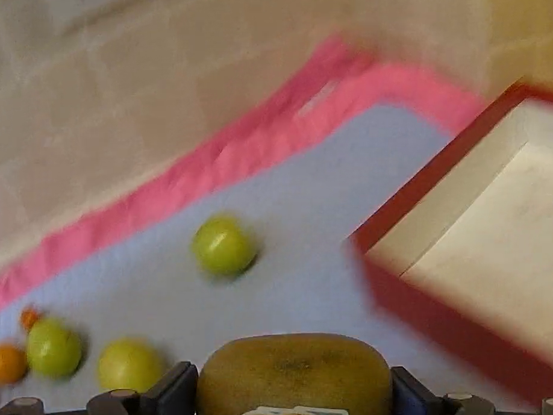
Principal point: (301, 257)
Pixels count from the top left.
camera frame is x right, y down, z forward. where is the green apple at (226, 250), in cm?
[-5.3, -1.1, 34.2]
